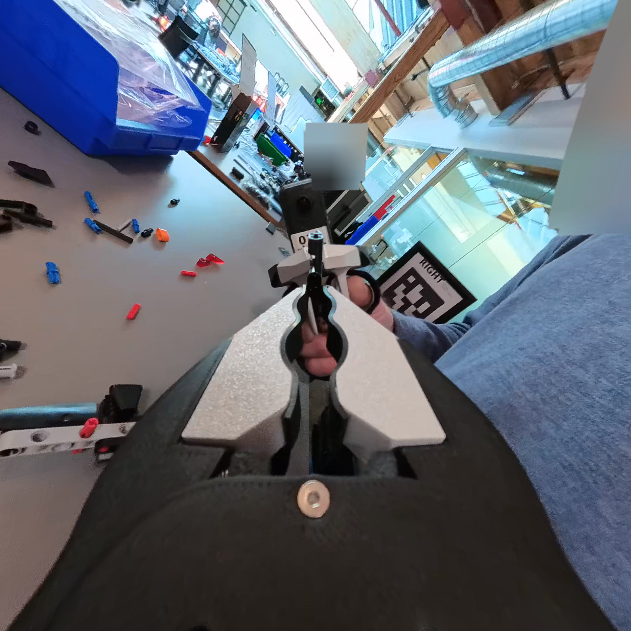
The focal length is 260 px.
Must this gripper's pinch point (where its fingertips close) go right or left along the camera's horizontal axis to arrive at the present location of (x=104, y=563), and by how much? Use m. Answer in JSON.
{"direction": "left", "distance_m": 0.033}

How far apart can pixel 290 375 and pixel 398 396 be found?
3.2cm

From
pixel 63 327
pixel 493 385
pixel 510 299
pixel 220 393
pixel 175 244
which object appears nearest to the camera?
pixel 220 393

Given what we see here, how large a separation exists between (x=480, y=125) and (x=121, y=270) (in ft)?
15.92

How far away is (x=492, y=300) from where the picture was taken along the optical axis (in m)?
0.33

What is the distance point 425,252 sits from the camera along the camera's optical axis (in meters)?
0.82

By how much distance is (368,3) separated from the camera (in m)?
4.31

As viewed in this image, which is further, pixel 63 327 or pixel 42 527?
pixel 63 327

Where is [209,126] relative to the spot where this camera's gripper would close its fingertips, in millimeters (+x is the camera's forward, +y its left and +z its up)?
(1580, 696, 1220)

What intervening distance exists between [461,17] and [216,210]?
425.5 cm

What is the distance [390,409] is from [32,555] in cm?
15.8

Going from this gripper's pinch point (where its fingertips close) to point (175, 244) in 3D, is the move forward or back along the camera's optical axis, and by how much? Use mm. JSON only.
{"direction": "forward", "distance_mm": 146}

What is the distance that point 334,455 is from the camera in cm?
24.0

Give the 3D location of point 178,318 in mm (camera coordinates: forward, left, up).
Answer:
(235, 122, -3)

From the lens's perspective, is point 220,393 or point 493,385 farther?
point 493,385

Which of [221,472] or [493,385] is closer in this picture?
[221,472]

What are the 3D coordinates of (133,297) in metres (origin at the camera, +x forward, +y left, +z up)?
(0.217, 0.149, 0.015)

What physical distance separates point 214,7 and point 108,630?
763.1 cm

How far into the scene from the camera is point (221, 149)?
61.91 inches

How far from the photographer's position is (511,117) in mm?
3026

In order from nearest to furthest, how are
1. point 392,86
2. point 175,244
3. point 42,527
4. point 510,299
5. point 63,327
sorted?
point 42,527
point 63,327
point 510,299
point 175,244
point 392,86

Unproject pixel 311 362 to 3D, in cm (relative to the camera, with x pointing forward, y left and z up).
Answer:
(24.3, 0.4, -4.4)

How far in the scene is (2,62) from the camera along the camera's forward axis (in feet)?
0.80

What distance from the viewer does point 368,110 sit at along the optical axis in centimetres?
332.1

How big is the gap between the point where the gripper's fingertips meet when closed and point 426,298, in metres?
0.75

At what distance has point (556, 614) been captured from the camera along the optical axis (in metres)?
0.04

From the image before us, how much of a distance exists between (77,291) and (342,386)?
21.2 cm
